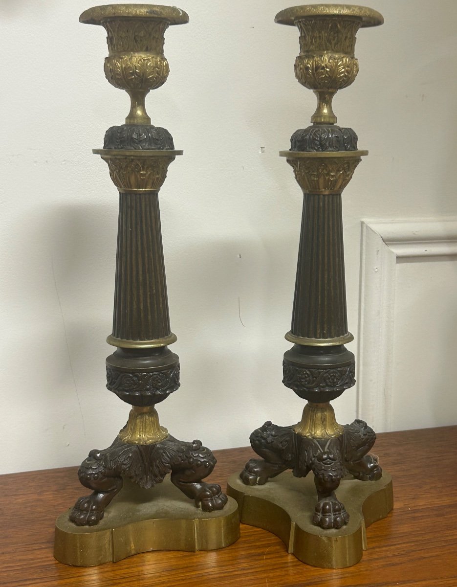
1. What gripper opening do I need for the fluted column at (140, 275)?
2.8 centimetres
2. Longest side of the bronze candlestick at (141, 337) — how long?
31.6 centimetres
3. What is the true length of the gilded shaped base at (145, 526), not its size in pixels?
10.8 centimetres
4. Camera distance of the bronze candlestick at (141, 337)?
62.9 centimetres
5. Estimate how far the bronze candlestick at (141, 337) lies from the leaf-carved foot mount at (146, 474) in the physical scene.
8.5 centimetres
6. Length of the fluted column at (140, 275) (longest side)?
8.6 centimetres
